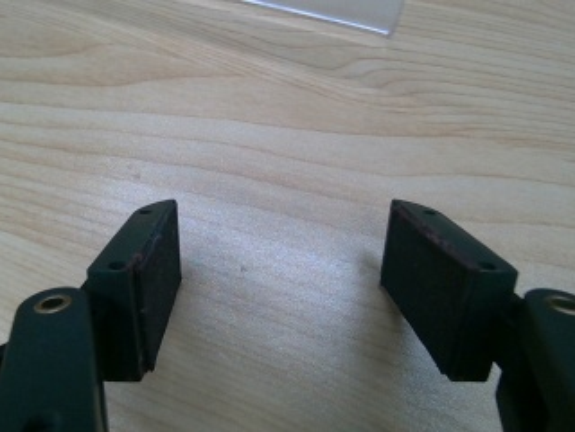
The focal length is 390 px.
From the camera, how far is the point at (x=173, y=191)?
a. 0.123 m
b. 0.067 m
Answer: a.
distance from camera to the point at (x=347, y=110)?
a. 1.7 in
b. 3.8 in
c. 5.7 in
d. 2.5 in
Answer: c.
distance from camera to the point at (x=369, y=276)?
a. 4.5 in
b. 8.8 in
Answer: a.
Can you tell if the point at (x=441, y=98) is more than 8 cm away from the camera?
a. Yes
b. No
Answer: a.
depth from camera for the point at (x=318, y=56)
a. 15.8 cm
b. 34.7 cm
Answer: a.
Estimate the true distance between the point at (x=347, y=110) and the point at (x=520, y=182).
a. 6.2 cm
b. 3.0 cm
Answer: a.
